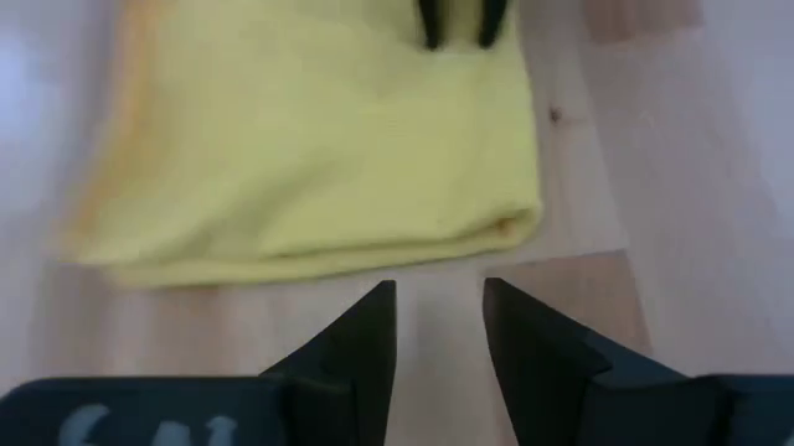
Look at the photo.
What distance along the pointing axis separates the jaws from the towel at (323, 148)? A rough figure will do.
4 centimetres
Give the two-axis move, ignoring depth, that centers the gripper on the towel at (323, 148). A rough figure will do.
Left by 4 centimetres, then up by 3 centimetres
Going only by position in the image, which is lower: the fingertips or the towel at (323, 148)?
The fingertips
